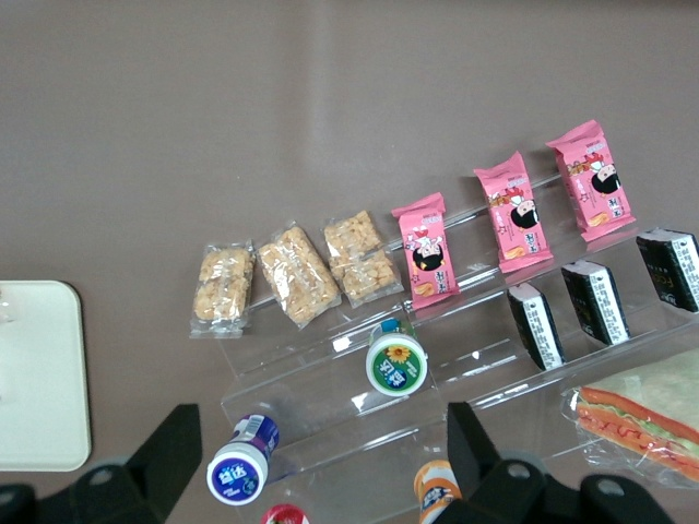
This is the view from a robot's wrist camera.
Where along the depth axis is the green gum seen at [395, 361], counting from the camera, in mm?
roughly 379 millimeters

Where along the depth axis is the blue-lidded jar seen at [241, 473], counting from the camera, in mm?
roughly 393 millimeters

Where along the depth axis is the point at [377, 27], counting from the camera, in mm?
roughly 509 millimeters

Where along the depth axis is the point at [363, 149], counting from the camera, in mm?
roughly 524 millimeters

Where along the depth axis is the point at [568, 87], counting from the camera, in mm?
roughly 505 millimeters

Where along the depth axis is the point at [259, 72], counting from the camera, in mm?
roughly 521 millimeters

